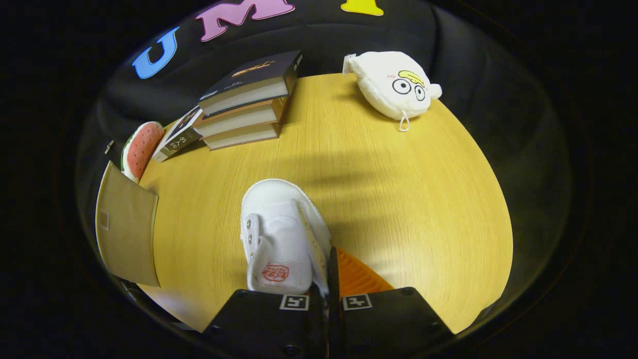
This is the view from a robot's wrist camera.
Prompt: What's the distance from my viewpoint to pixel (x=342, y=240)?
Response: ~7.1 in

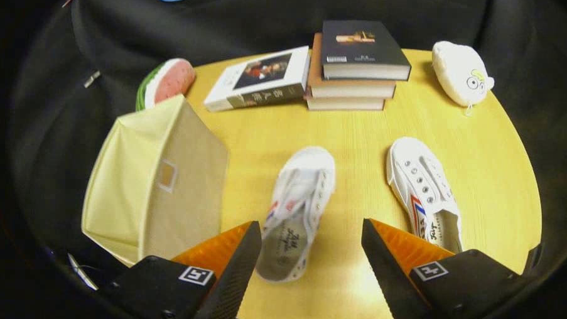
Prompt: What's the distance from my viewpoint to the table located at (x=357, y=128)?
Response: ~14.8 in

